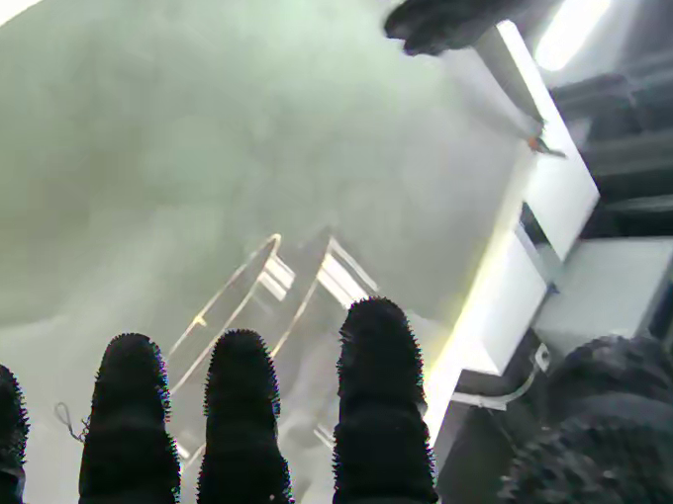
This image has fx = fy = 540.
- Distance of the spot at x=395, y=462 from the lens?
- 4 inches
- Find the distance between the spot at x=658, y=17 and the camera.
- 139 inches
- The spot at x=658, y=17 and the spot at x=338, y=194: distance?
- 133 inches
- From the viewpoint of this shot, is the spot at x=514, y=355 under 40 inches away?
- no
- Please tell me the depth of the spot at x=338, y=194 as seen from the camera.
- 37 inches
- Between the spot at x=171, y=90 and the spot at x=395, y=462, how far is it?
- 30 inches
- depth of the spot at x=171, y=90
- 30 inches
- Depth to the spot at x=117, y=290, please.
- 25 inches
